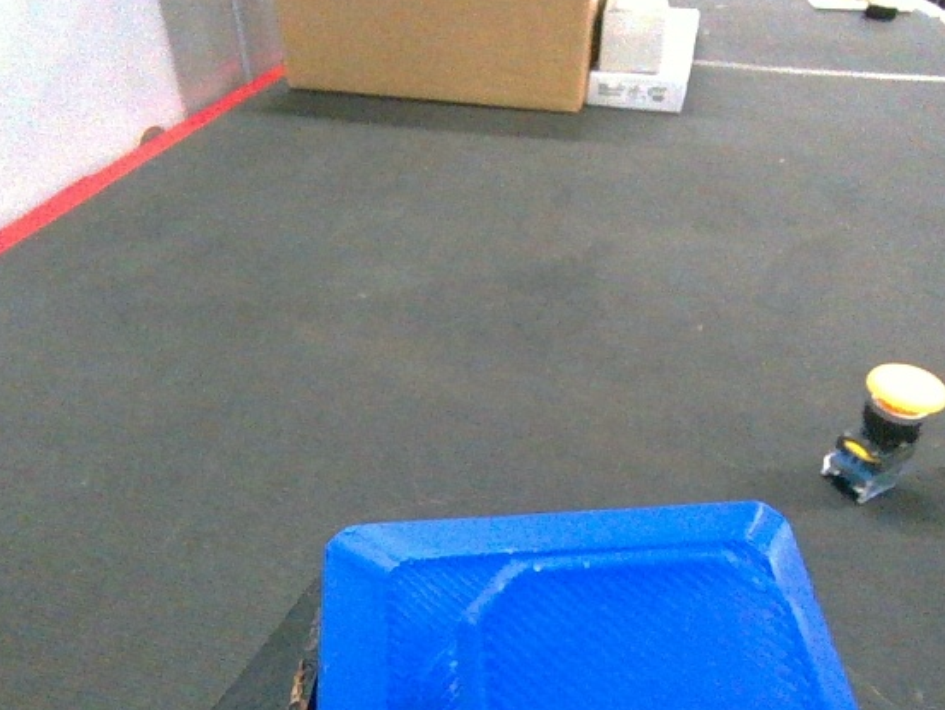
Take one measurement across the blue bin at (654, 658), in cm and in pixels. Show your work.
True span ≈ 4.9 cm
Endpoints: (318, 658), (839, 658)
Apparent span = 839 - 318 = 521 px
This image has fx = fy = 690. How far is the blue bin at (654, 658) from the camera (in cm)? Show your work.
Distance = focal length · true span / apparent span = 690 · 4.9 / 521 = 6.5 cm
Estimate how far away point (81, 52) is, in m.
0.777
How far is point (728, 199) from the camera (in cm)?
77.1
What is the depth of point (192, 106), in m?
0.982
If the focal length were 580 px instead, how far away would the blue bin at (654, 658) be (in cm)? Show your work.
Distance = focal length · true span / apparent span = 580 · 4.9 / 521 = 5.5 cm
